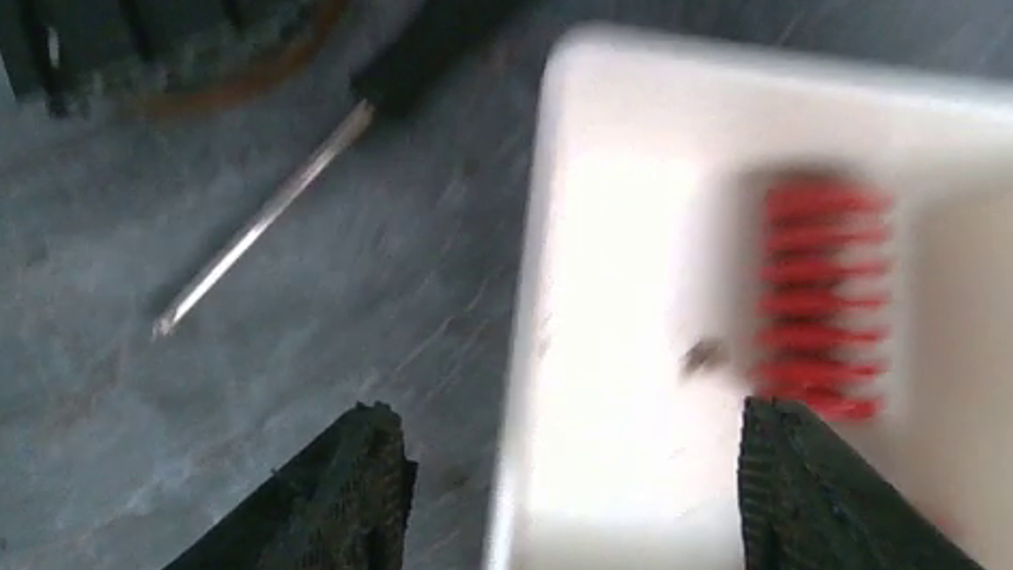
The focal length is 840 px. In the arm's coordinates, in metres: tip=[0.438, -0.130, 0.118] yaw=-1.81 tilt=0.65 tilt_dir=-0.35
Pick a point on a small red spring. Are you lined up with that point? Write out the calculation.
Small red spring: at (826, 297)
Spot straight below the gripper: (555, 421)
Offset right in the image ~ 0.065 m
Offset up in the image ~ 0.028 m
Image right, in the arm's axes = (cos(yaw), sin(yaw)) = (cos(-1.81), sin(-1.81)) = (-0.237, -0.972)
Image up, in the arm's axes = (-sin(yaw), cos(yaw)) = (0.972, -0.237)
Move = offset right * image right + offset up * image up = 0.065 * (-0.237, -0.972) + 0.028 * (0.972, -0.237) = (0.012, -0.070) m
Target = tip + move = (0.438, -0.130) + (0.012, -0.070) = (0.450, -0.200) m
Distance to move = sqrt(0.012**2 + (-0.070)**2) = 0.071 m
Lined up (within 0.02 m)? 0.071 >= 0.02, so no
